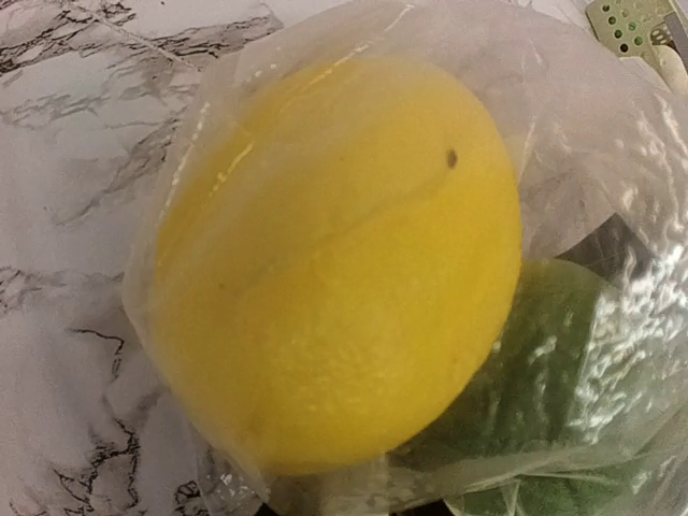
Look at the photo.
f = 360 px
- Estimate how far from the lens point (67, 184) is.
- In camera coordinates, point (67, 184) has a depth of 8 cm.
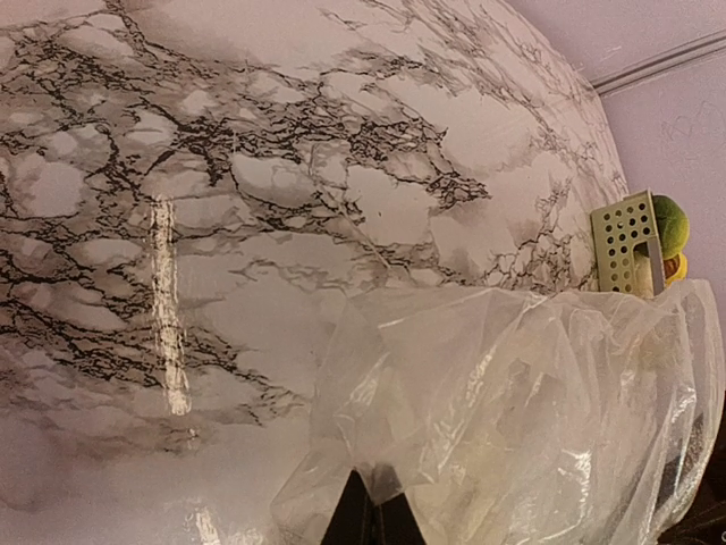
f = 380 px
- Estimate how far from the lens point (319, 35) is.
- In camera coordinates, point (319, 35) has a depth of 19 cm.
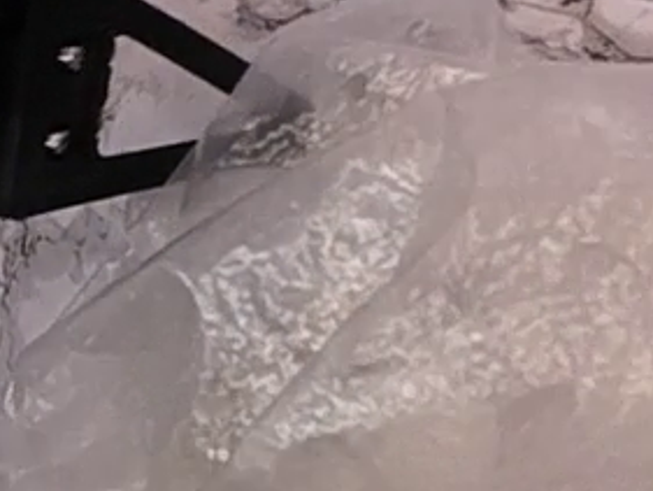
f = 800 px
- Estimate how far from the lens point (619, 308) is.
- In camera coordinates, point (619, 308) has a depth of 19 cm.
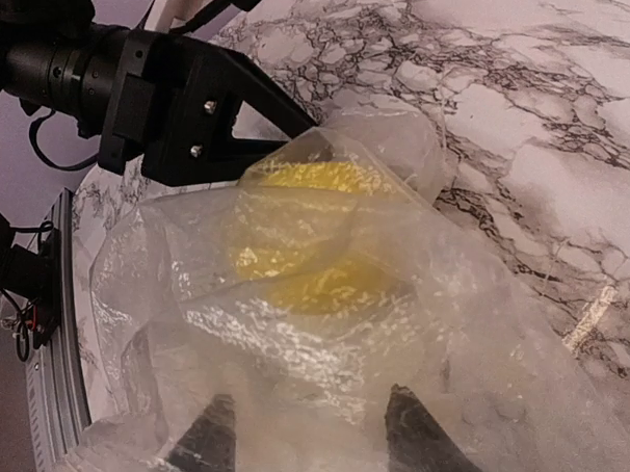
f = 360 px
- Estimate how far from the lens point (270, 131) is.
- In camera coordinates, point (270, 131) has a depth of 27 cm.
